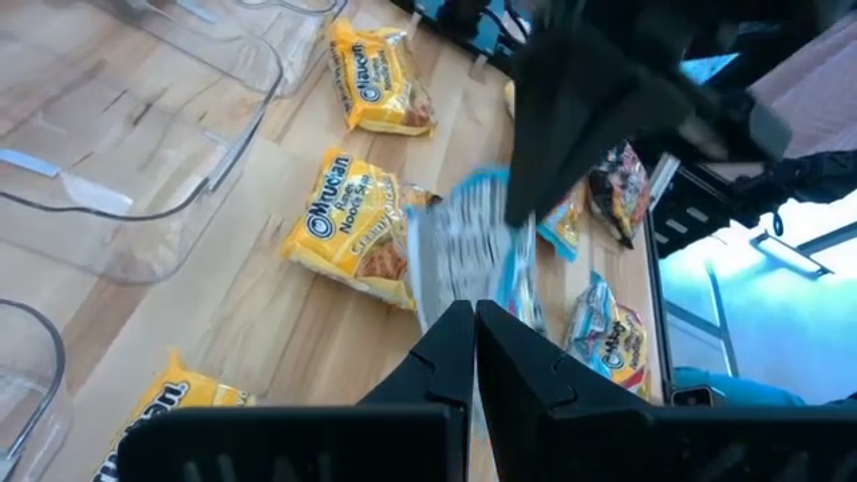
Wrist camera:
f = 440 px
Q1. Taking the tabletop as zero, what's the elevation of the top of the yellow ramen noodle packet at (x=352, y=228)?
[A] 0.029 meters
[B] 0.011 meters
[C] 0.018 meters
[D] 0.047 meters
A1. [D]

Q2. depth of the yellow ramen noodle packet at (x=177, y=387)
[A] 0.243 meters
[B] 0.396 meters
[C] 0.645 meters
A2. [A]

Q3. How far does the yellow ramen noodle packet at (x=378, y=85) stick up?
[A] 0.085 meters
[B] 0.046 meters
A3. [B]

